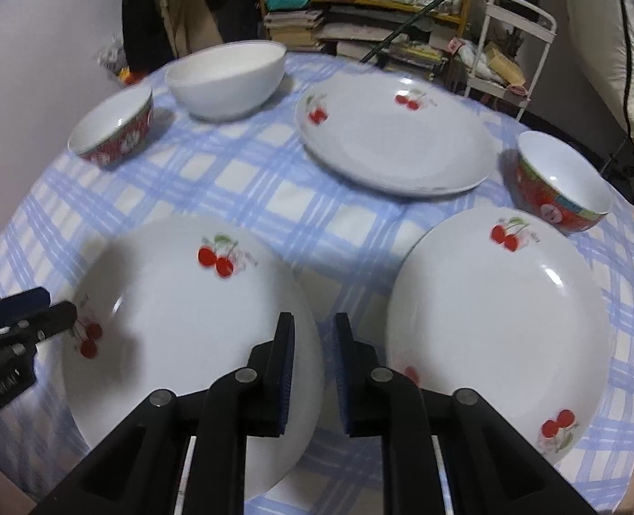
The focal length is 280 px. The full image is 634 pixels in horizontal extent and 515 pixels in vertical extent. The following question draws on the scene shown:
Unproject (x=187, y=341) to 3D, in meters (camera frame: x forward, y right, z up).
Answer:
(0.162, -0.083, -0.055)

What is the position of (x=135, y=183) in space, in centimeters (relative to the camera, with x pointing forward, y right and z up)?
(22.4, -17.6, 7.1)

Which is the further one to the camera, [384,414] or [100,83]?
[100,83]

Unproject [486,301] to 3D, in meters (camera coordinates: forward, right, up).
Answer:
(0.168, 0.118, -0.031)

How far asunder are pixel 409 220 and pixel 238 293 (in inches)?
5.00

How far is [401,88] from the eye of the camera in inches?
10.49

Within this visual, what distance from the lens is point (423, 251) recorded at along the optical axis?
0.538 ft

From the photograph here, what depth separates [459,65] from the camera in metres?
0.61

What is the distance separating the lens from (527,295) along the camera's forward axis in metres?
0.17

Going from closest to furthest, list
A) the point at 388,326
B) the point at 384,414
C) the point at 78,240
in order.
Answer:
1. the point at 384,414
2. the point at 388,326
3. the point at 78,240

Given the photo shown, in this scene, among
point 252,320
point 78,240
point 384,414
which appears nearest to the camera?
point 384,414

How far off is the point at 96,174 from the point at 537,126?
1.48 metres

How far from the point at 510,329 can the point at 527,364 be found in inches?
1.19

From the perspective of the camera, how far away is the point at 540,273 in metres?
0.17

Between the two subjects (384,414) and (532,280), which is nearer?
(384,414)

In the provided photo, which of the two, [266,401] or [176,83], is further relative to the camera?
[176,83]

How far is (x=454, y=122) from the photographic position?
24.5cm

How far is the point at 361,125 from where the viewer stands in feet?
0.83

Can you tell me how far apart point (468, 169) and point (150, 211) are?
0.920ft

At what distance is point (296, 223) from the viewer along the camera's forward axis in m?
0.20

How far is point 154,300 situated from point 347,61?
38.8cm

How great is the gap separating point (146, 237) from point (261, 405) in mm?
153

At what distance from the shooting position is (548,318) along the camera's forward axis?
157 millimetres
